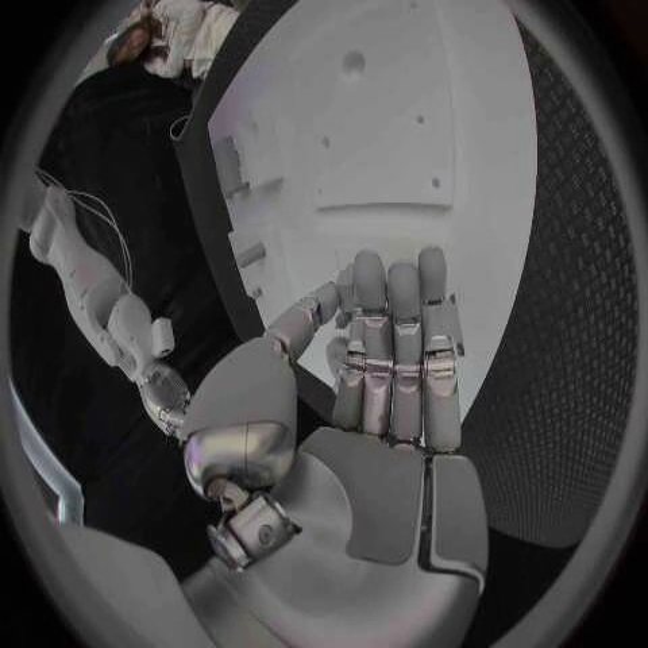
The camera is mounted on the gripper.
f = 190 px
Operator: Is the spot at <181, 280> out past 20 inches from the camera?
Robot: yes
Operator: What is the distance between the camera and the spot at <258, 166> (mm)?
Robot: The spot at <258, 166> sits about 147 millimetres away.
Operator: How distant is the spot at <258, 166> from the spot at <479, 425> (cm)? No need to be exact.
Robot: Around 31 centimetres.
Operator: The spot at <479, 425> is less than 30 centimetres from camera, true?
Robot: yes
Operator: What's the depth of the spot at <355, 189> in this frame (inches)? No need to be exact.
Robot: I'd estimate 5 inches.
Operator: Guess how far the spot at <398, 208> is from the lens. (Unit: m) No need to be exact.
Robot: It's roughly 0.11 metres from the lens.
